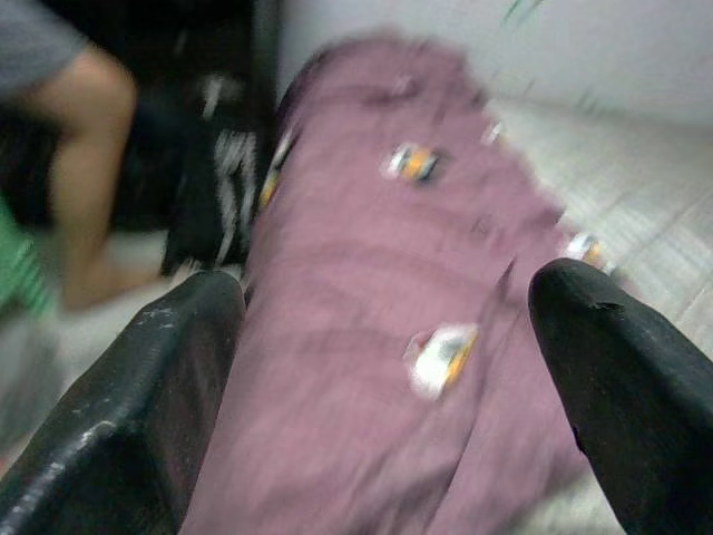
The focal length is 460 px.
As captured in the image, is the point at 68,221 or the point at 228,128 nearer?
the point at 68,221

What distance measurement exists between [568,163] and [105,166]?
95.9cm

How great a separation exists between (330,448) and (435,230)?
1.216ft

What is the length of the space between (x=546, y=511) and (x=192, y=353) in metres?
0.336

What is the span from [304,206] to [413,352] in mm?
304

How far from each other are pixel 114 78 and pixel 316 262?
593 millimetres

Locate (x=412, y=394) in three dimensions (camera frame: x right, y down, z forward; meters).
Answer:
(0.042, 0.103, 0.372)

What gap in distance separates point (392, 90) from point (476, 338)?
83.8 cm

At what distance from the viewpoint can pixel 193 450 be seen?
0.076m

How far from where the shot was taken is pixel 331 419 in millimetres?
343

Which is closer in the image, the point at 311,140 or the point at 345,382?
the point at 345,382

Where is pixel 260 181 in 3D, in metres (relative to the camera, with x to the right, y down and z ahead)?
(-0.251, -0.215, 1.127)

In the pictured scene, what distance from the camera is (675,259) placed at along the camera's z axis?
703mm

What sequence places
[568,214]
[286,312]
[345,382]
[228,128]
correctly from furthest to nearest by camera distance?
1. [228,128]
2. [568,214]
3. [286,312]
4. [345,382]

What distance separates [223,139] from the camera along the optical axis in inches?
42.88

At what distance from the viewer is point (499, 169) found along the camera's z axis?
0.845 meters

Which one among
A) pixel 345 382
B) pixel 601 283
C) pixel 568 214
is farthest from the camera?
pixel 568 214

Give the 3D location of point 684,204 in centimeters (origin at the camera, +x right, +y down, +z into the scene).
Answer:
(65.1, -12.8, 91.4)

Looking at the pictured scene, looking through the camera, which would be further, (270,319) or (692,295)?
(692,295)

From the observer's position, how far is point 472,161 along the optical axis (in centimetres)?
86.1

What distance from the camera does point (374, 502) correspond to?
10.76 inches

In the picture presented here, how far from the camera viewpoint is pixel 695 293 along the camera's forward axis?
2.058ft

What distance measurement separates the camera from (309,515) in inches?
11.17
